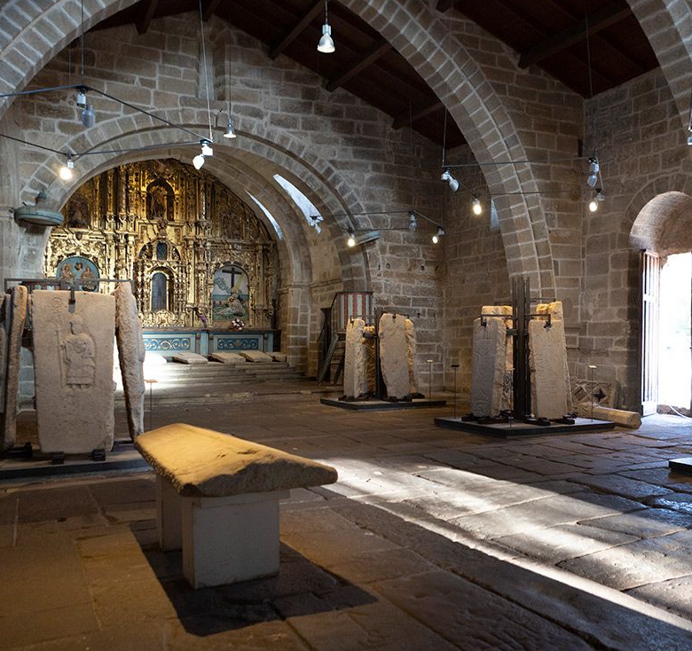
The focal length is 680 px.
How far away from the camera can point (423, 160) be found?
13.1 meters

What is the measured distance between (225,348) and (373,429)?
900cm

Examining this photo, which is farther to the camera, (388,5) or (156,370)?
(156,370)

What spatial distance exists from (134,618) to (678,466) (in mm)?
4381

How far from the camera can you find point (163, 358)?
14321 millimetres

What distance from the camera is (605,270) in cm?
969

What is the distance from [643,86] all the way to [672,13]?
252 centimetres

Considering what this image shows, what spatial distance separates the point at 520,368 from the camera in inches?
304

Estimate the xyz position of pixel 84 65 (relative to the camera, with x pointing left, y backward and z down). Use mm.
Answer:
(3897, -10197, -3885)

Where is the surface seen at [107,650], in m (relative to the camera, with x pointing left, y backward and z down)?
(0.77, -2.23, 1.05)

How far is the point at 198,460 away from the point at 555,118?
8.85 meters

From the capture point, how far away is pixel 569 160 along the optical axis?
10095 mm

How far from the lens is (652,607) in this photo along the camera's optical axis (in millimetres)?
2674

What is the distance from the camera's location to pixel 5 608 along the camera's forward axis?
2573 mm

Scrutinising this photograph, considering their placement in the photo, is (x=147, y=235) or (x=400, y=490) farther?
(x=147, y=235)

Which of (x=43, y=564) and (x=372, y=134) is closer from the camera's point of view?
(x=43, y=564)

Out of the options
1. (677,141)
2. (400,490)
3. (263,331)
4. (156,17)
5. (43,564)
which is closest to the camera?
(43,564)

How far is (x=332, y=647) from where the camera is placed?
7.39 feet

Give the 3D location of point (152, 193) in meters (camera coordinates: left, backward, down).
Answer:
(4.46, -15.77, -3.04)

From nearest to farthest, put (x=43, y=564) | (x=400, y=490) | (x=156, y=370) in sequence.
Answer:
(x=43, y=564) → (x=400, y=490) → (x=156, y=370)

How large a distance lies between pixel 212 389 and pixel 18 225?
13.3 ft

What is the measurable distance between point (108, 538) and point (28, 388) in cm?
750

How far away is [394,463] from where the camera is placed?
560 cm
